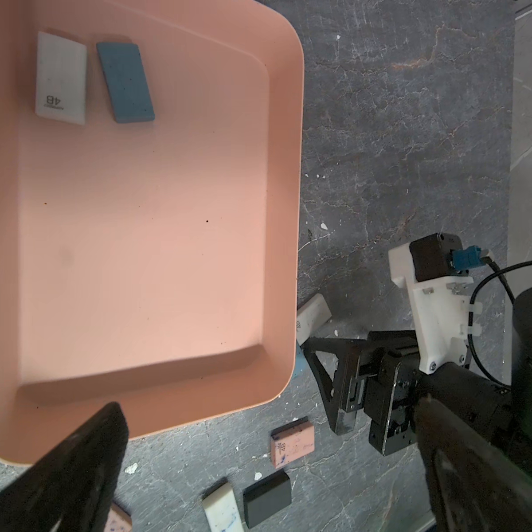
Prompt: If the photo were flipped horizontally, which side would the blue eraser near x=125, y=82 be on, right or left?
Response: Right

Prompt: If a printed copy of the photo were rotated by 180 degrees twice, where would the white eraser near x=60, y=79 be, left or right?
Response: Left

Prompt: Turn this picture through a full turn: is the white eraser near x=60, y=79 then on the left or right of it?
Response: Left

